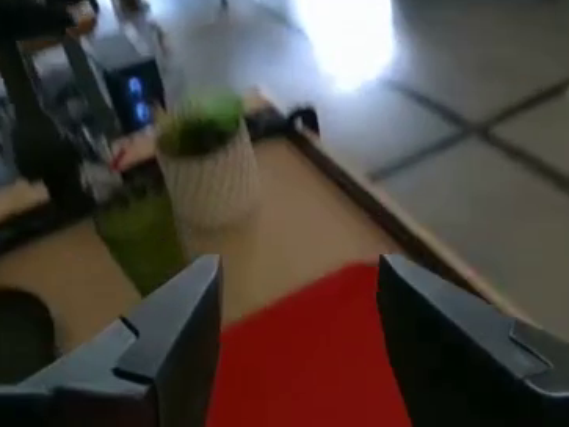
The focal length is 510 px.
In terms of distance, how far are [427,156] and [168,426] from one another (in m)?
1.832

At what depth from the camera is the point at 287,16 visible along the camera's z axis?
2.640 meters

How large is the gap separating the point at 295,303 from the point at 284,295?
0.050 feet

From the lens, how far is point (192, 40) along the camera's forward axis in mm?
2647

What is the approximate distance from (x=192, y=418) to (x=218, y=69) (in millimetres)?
2447

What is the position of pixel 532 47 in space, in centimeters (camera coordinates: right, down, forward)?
(101.9, -68.3, 212.3)

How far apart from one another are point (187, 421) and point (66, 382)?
0.025 meters

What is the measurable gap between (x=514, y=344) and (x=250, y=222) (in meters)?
0.540

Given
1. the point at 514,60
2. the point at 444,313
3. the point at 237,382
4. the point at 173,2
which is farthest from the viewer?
the point at 173,2

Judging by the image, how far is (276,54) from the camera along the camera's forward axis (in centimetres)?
241.8

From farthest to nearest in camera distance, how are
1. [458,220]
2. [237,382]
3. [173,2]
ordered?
1. [173,2]
2. [458,220]
3. [237,382]

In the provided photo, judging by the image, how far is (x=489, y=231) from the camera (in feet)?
5.111

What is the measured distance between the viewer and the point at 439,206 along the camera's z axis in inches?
65.03

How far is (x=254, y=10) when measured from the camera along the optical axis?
275.3 cm

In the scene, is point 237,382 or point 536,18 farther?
point 536,18

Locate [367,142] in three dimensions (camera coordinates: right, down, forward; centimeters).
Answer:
(30.5, -26.6, 191.2)

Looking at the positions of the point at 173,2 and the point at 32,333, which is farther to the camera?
the point at 173,2

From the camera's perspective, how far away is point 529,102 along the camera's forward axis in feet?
6.244

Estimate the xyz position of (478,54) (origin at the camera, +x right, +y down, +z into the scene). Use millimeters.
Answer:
(811, -668, 2152)

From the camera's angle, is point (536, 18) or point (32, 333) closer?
point (32, 333)

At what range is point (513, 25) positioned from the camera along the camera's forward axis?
224.6 centimetres

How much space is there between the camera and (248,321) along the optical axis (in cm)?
50.3
